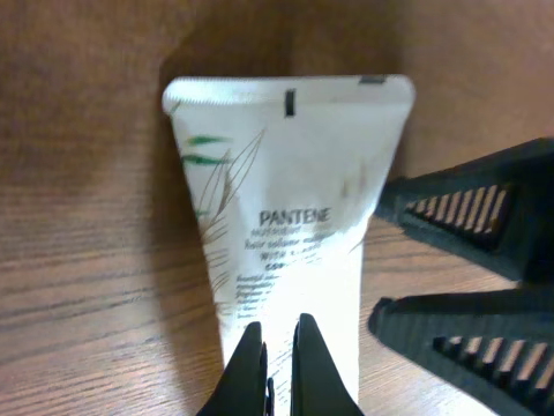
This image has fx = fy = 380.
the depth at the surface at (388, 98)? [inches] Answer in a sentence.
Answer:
The estimated depth of the surface at (388, 98) from the camera is 4.7 inches.
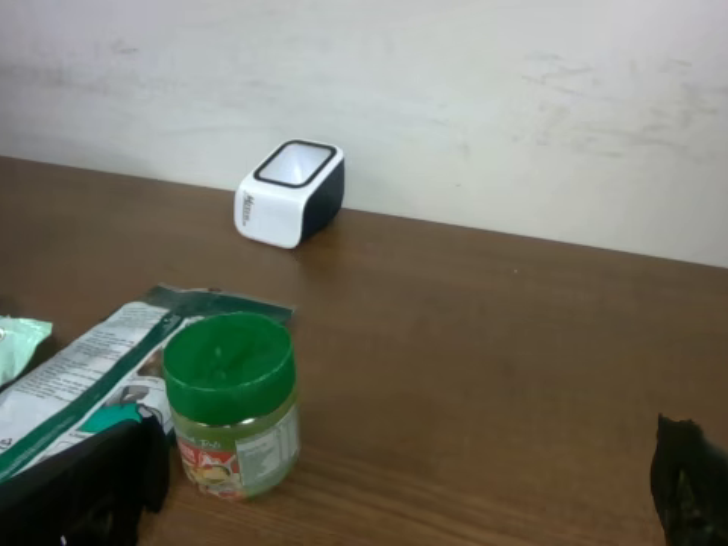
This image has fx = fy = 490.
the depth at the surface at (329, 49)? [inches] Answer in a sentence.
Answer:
The estimated depth of the surface at (329, 49) from the camera is 22.9 inches.
